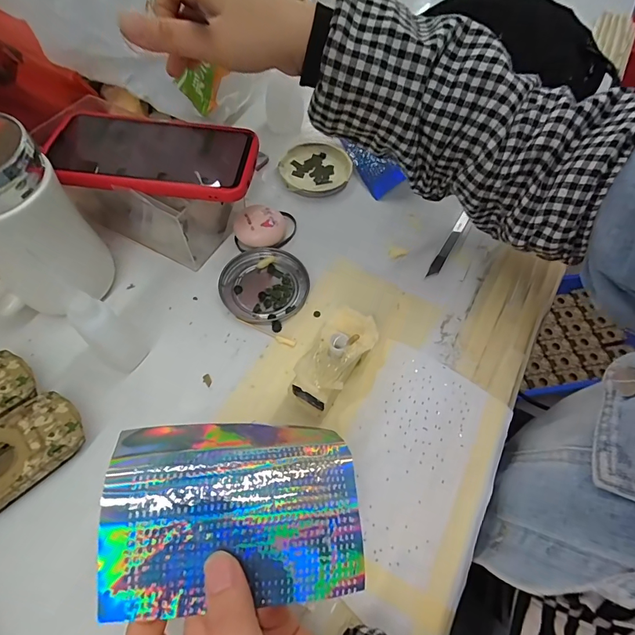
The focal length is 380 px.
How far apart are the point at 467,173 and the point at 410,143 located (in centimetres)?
4.8

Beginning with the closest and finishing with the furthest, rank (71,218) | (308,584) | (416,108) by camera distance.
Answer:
(308,584), (416,108), (71,218)

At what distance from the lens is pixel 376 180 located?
422 millimetres

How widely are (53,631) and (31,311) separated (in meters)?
0.225

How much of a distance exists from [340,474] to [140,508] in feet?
0.329

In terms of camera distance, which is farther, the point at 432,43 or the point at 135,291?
the point at 135,291

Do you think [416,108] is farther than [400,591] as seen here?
Yes

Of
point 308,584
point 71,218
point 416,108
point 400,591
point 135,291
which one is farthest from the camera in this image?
point 135,291

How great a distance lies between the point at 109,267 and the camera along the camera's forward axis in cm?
34.2

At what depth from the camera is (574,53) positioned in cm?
47.8

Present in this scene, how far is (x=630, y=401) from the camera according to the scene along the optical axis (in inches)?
8.31

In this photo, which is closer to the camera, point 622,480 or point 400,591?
point 622,480

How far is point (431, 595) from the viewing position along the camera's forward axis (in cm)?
24.3

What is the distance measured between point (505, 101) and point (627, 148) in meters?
0.085

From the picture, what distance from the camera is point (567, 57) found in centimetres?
47.4

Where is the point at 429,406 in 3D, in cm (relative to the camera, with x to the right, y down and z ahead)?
(8.9, 7.0, 30.5)

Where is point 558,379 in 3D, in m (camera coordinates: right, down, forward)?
(0.710, 0.184, 1.131)

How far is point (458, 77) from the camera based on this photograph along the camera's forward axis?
267mm

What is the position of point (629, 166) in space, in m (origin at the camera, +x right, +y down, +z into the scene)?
(0.201, -0.097, 0.247)

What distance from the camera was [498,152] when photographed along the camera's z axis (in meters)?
0.275

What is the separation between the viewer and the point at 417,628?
0.235 m

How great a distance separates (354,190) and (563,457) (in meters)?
0.309

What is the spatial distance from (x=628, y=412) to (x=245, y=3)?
34.4cm
